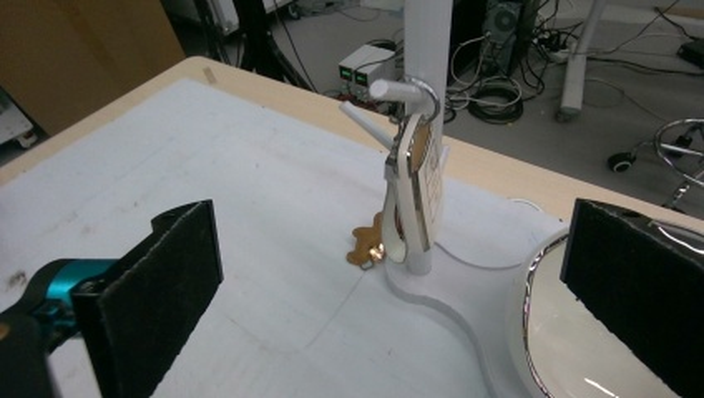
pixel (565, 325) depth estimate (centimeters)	23.9
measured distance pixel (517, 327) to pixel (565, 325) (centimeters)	5.8
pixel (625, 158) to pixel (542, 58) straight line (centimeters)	72.4
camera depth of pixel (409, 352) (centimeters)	27.6
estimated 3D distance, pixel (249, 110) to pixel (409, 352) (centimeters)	39.0
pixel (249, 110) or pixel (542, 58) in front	pixel (249, 110)
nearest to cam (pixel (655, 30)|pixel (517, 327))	pixel (517, 327)
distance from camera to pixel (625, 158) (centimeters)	115.4
